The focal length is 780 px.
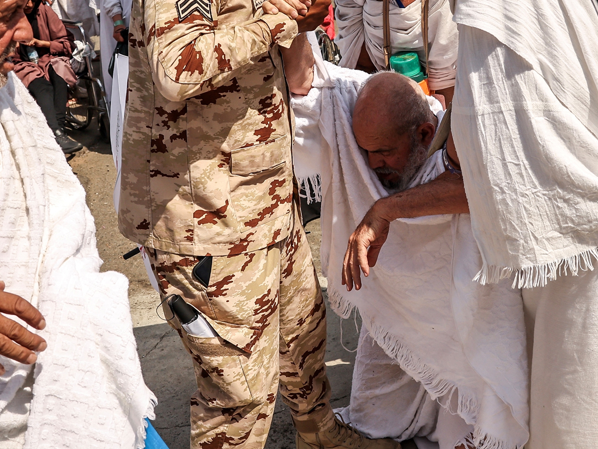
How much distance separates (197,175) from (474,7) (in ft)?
2.96

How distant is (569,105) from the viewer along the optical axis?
198 centimetres

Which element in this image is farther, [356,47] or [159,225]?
[356,47]

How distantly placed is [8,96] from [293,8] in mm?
768

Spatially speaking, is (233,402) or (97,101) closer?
(233,402)

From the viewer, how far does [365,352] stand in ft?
10.4

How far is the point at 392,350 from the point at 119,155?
1.19 m

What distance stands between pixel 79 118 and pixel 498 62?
673 centimetres

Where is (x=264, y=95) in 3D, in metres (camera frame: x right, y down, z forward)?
(-0.10, -0.39, 2.33)

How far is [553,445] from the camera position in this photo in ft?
7.71

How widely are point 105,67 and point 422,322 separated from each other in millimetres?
4655

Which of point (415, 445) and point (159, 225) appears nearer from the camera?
point (159, 225)

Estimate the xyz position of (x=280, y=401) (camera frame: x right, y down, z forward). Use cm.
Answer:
(-8, 79, 355)

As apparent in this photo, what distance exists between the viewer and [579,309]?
2185mm

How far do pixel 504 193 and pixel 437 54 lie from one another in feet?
5.91

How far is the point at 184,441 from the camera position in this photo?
3.28 meters

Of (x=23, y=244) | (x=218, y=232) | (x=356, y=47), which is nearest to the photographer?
(x=23, y=244)

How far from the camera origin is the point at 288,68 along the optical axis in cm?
246

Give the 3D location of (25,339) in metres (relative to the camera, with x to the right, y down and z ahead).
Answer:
(-0.55, 0.23, 1.62)

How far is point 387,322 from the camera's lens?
2.86 meters

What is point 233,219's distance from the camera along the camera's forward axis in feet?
7.67

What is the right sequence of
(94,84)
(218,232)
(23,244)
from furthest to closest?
1. (94,84)
2. (218,232)
3. (23,244)

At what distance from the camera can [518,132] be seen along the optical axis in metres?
1.99
